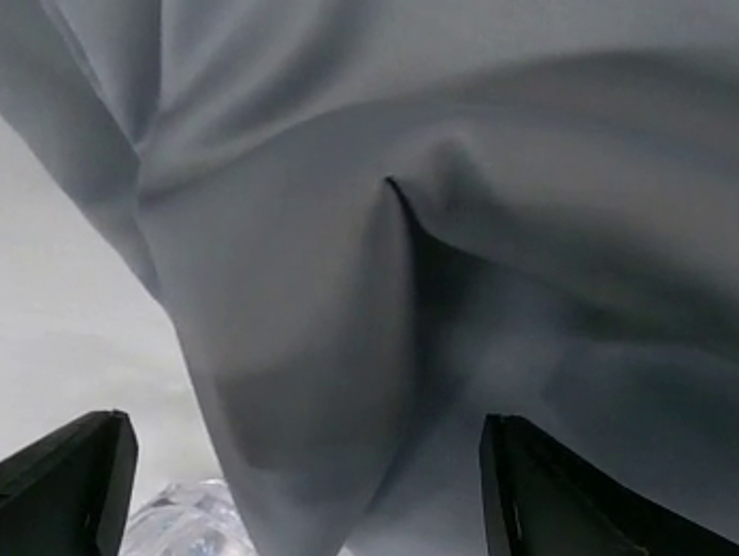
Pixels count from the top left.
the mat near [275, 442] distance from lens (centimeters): 16
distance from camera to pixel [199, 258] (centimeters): 16
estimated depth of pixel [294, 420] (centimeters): 16
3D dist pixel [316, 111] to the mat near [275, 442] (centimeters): 6
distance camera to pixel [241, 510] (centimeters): 17
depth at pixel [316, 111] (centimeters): 16
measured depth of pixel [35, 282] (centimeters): 22
